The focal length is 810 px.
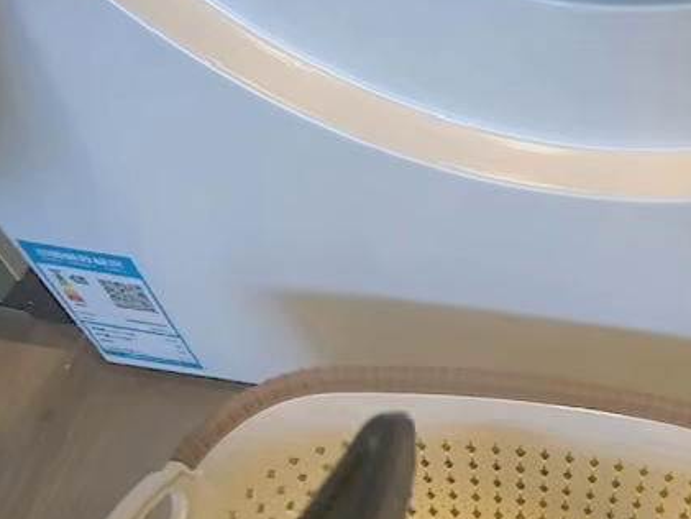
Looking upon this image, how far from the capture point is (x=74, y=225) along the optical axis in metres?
0.45

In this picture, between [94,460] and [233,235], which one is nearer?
[233,235]

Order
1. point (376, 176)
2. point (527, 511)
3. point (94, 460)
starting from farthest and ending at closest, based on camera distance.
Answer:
point (94, 460)
point (527, 511)
point (376, 176)

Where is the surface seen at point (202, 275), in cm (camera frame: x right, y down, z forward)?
(-7.0, 0.9, 45.3)

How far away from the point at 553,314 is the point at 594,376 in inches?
2.13

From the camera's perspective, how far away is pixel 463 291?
1.280 feet

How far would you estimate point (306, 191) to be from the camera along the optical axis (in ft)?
1.22

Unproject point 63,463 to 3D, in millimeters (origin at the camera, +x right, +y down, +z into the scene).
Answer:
(-174, 132, 568)

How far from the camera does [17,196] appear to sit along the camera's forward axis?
44.9 centimetres

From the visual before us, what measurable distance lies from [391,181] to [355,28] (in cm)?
6.4

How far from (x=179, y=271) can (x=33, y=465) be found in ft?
0.66

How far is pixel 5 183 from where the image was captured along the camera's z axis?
443mm

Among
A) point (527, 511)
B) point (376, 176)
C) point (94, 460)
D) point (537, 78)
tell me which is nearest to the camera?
point (537, 78)

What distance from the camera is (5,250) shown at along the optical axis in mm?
527

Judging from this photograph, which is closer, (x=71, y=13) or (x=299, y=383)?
(x=71, y=13)

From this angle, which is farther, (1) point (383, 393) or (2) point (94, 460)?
(2) point (94, 460)

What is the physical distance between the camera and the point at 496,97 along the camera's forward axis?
0.31 m

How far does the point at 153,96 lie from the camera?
0.36 m

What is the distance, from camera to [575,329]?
384 millimetres

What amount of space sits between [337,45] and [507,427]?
0.601 ft

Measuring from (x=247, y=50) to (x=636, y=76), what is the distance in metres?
0.15

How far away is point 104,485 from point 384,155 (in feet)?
1.07

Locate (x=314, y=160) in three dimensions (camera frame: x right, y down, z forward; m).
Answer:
(-0.011, -0.040, 0.353)
